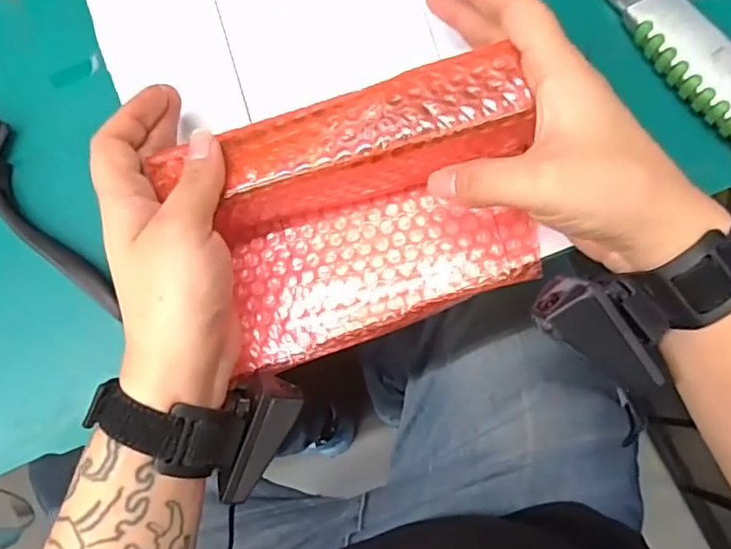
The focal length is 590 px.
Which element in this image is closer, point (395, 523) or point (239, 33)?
point (239, 33)

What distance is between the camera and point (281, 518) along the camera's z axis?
0.52 m

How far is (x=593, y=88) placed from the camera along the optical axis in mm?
269

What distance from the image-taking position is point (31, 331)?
35.6 cm

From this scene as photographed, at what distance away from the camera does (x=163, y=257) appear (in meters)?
0.26

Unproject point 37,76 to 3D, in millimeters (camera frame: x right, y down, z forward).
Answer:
(-215, -128, 387)

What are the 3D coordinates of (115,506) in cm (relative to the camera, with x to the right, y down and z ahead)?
(-11.5, 10.6, 25.4)

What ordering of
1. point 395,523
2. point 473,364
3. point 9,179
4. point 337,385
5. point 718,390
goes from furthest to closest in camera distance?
point 337,385 → point 473,364 → point 395,523 → point 9,179 → point 718,390

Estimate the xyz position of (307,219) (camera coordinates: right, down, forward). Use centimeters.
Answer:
(-3.5, -3.1, 35.1)

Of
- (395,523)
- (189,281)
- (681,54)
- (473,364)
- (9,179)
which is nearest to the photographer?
(189,281)

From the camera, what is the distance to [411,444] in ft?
1.79

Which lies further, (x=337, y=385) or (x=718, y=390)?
(x=337, y=385)

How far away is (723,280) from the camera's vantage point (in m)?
0.26

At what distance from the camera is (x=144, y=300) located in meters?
0.26

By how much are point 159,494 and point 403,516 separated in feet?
0.84

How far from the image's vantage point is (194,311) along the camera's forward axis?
259 mm

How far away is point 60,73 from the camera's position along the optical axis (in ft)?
1.27

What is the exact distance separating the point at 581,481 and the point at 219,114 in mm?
373

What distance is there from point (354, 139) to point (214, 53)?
0.468 ft

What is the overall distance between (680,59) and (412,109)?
155 mm

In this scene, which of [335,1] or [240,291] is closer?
[240,291]

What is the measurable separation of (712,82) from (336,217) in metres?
0.21

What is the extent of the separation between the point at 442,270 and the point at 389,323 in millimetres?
42
